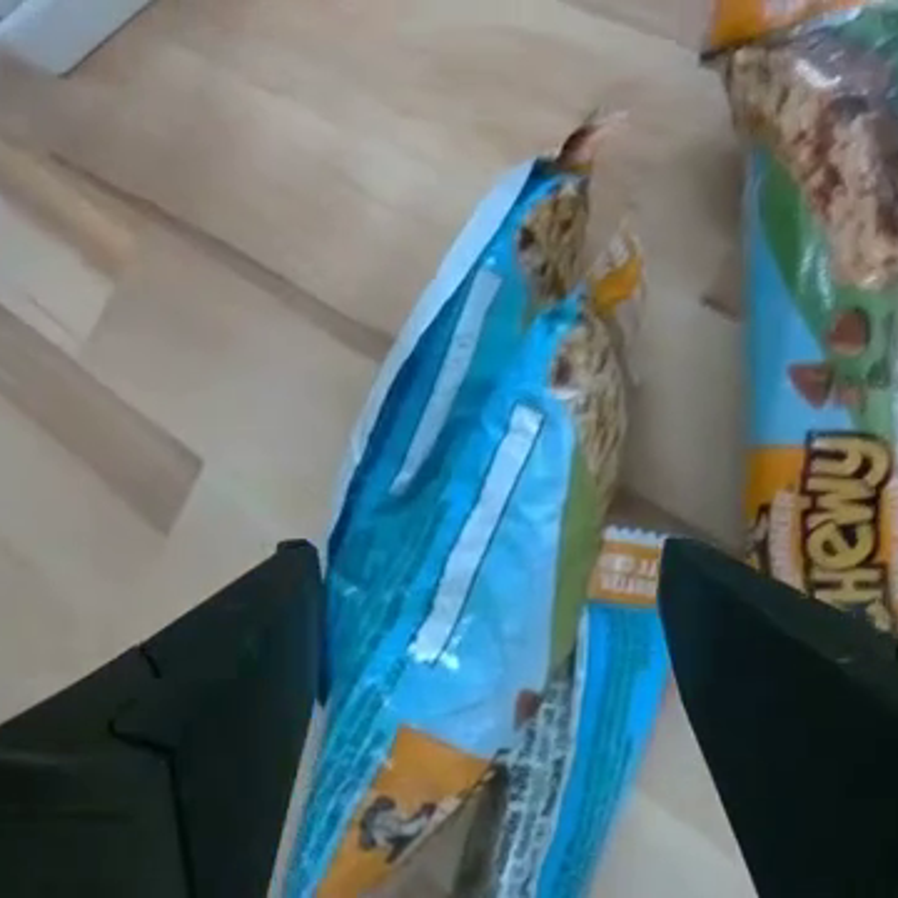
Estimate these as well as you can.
**How far in the gripper's pointing direction does the light blue bar seen at (475, 634) lie beyond the fingertips?
A) 17 millimeters
B) 34 millimeters
C) 68 millimeters**
A

**My hand camera: how far up or down to the light blue bar seen at (475, 634) from my aim?**
20 millimeters down.

**The light blue bar seen at (475, 634) sideways from the fingers: how far?**
4 millimeters left.

